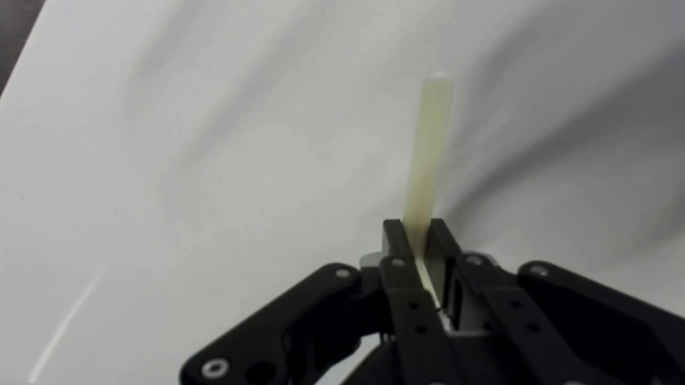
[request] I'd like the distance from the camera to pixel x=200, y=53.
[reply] Approximately 173mm
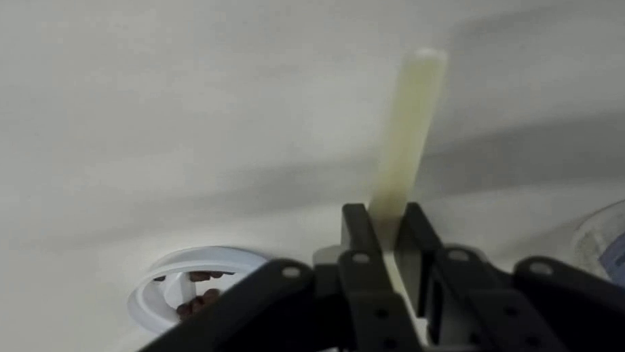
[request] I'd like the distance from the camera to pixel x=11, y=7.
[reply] Approximately 145mm
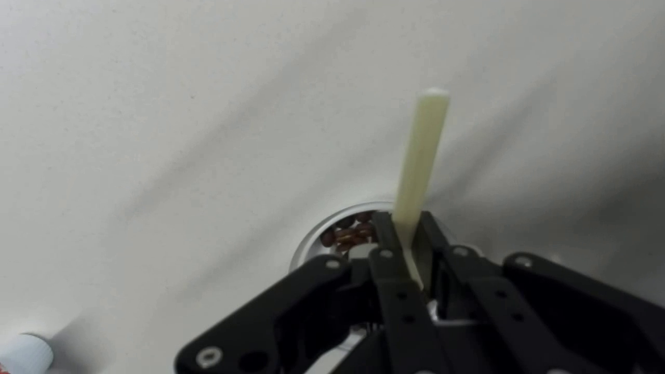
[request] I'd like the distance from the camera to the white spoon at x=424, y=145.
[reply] Approximately 143mm
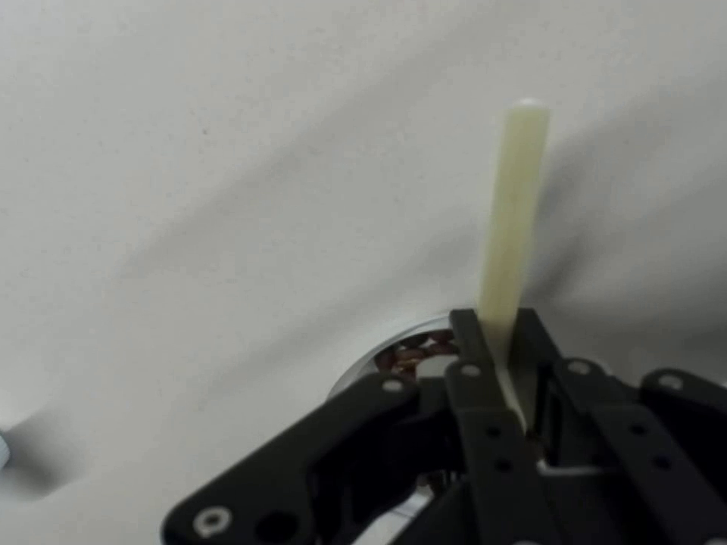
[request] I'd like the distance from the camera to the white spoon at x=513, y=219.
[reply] Approximately 146mm
